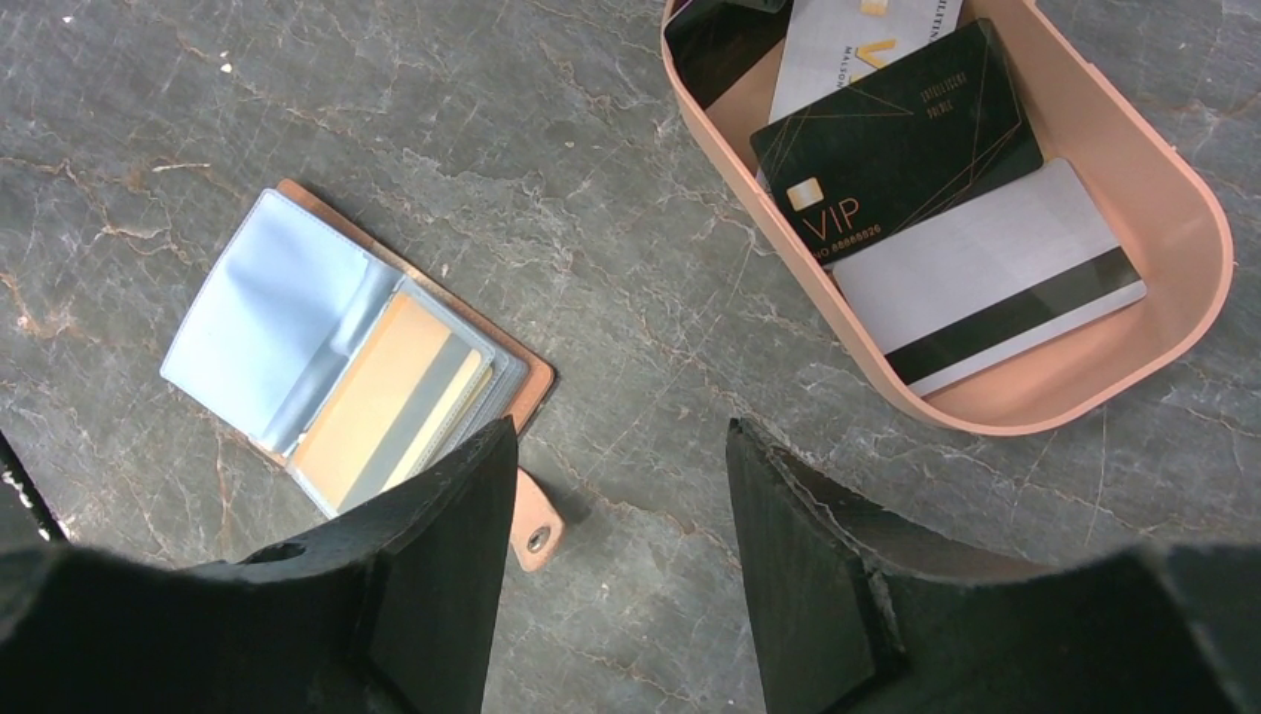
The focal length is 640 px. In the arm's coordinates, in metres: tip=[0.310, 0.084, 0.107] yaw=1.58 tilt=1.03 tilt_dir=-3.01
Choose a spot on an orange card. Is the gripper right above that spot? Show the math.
Orange card: pixel (372, 393)
Going straight down, the gripper lands at: (673, 435)
Gap right in the image ≈ -0.120 m
Gap up in the image ≈ 0.016 m
Image right, in the arm's axes = (cos(yaw), sin(yaw)) = (cos(1.58), sin(1.58)) = (-0.009, 1.000)
Image up, in the arm's axes = (-sin(yaw), cos(yaw)) = (-1.000, -0.009)
Move = gap right · image right + gap up · image up = -0.120 · (-0.009, 1.000) + 0.016 · (-1.000, -0.009) = (-0.015, -0.120) m
Goal = tip + move = (0.310, 0.084) + (-0.015, -0.120) = (0.295, -0.036) m
Length of the move = √((-0.015)² + (-0.120)²) = 0.121 m
Lined up (within 0.02 m)? 0.121 ≥ 0.02, so no
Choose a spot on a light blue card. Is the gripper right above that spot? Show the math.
Light blue card: pixel (274, 319)
Going straight down, the gripper lands at: (673, 435)
Gap right in the image ≈ -0.166 m
Gap up in the image ≈ 0.048 m
Image right, in the arm's axes = (cos(yaw), sin(yaw)) = (cos(1.58), sin(1.58)) = (-0.009, 1.000)
Image up, in the arm's axes = (-sin(yaw), cos(yaw)) = (-1.000, -0.009)
Move = gap right · image right + gap up · image up = -0.166 · (-0.009, 1.000) + 0.048 · (-1.000, -0.009) = (-0.047, -0.166) m
Goal = tip + move = (0.310, 0.084) + (-0.047, -0.166) = (0.263, -0.082) m
Length of the move = √((-0.047)² + (-0.166)²) = 0.173 m
Lined up (within 0.02 m)? 0.173 ≥ 0.02, so no
